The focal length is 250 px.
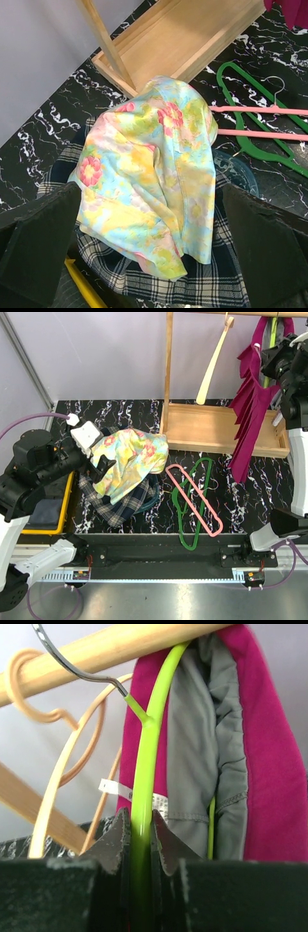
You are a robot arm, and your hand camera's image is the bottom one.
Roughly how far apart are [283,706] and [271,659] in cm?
11.6

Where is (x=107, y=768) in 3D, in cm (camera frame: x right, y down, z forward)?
(-11.9, -2.4, 63.8)

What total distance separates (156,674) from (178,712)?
3.5cm

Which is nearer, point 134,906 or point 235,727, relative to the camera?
point 134,906

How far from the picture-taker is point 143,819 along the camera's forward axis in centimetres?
11.9

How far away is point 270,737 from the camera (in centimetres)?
17.2

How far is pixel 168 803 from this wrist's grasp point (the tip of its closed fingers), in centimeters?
4.0

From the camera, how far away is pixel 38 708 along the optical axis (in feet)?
1.598

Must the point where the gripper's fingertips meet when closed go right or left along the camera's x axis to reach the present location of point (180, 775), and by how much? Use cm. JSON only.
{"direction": "right", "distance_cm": 2.8}

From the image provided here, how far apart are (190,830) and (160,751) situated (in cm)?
6.4

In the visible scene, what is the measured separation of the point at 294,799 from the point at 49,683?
8.13 inches

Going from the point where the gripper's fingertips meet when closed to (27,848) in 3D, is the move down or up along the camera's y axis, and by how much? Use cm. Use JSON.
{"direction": "down", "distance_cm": 22.8}

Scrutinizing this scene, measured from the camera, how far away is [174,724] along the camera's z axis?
20.2 cm

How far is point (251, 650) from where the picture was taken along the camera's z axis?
18.4 centimetres

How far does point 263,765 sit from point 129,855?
0.387 ft

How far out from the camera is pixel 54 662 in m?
0.201

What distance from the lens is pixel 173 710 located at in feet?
0.668

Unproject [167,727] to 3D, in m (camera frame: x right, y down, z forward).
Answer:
(0.010, -0.040, 0.200)

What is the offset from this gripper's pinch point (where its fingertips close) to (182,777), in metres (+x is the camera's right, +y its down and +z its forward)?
(0.029, -0.022, 0.047)

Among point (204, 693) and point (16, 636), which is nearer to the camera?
point (204, 693)

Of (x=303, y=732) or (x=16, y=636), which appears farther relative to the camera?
(x=303, y=732)

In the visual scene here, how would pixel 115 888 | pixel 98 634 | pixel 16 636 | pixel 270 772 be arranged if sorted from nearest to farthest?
1. pixel 115 888
2. pixel 270 772
3. pixel 98 634
4. pixel 16 636

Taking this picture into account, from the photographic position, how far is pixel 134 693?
20.1cm

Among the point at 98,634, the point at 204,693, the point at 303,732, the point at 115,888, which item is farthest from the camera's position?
the point at 303,732

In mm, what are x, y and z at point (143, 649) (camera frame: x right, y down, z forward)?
(-8, -96, 186)

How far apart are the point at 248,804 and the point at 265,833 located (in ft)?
0.072

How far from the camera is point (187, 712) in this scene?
0.688 feet
